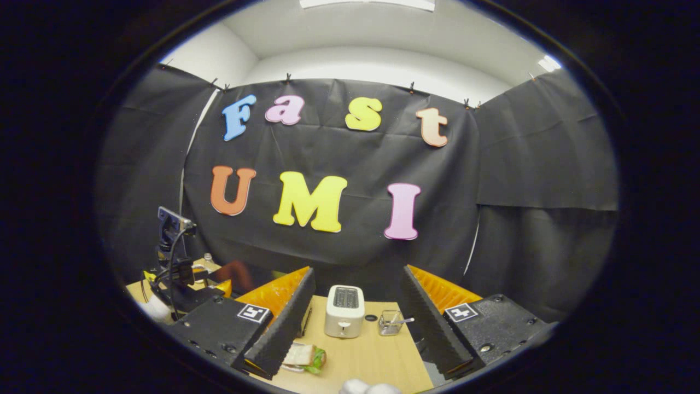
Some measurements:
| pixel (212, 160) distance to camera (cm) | 80.1 |
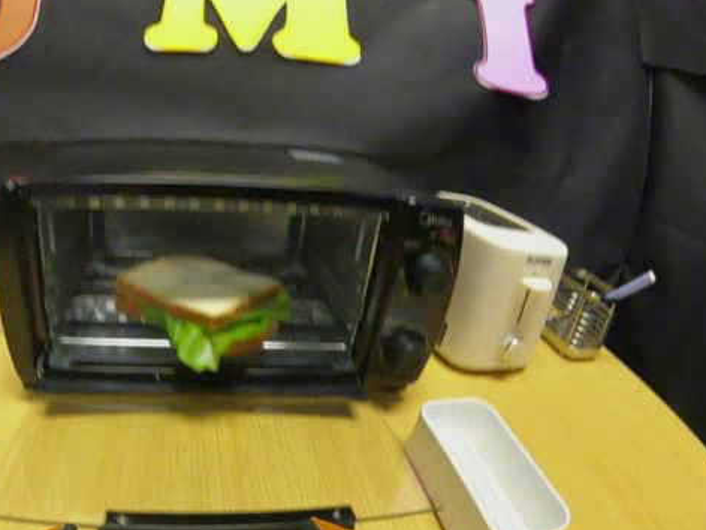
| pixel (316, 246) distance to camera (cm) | 45.9 |
